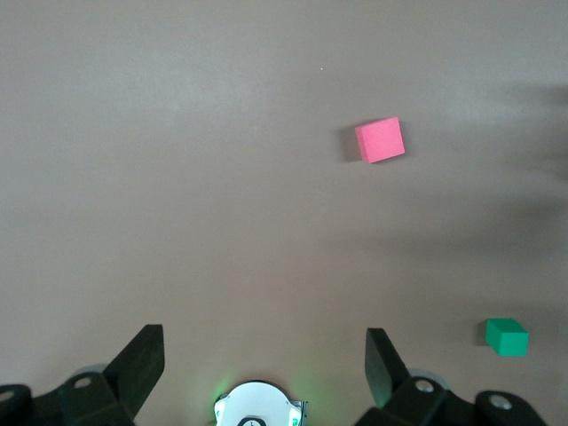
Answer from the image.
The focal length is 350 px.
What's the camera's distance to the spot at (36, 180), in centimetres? Approx. 65 cm
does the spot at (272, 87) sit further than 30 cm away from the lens Yes
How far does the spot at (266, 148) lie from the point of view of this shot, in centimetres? Approx. 62 cm
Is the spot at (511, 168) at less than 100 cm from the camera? Yes
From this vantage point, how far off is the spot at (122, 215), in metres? Approx. 0.66 m
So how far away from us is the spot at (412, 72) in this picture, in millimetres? Approx. 576 mm
